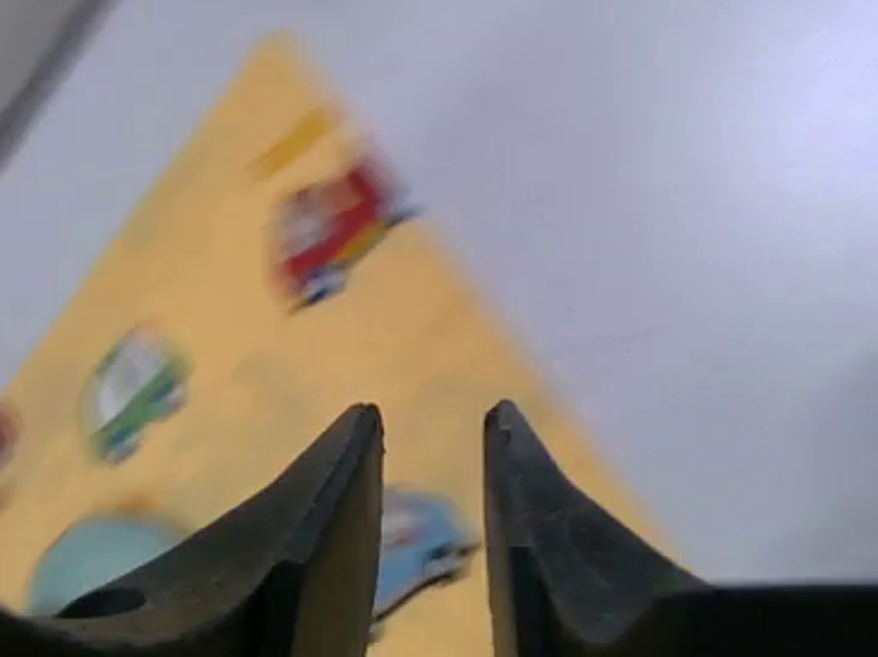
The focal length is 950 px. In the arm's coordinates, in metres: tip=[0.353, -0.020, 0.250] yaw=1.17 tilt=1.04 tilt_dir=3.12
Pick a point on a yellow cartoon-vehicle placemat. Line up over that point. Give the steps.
Yellow cartoon-vehicle placemat: at (277, 286)
Where the gripper would land: (789, 384)
Offset right in the picture ≈ -0.232 m
Offset up in the picture ≈ 0.046 m
Picture right, in the arm's axes = (cos(yaw), sin(yaw)) = (cos(1.17), sin(1.17)) = (0.390, 0.921)
Picture up, in the arm's axes = (-sin(yaw), cos(yaw)) = (-0.921, 0.390)
Move = offset right * picture right + offset up * picture up = -0.232 * (0.390, 0.921) + 0.046 * (-0.921, 0.390) = (-0.133, -0.196) m
Goal = tip + move = (0.353, -0.020) + (-0.133, -0.196) = (0.220, -0.216) m
Distance to move = sqrt((-0.133)^2 + (-0.196)^2) = 0.237 m
Already lined up (within 0.02 m)? 0.237 >= 0.02, so no
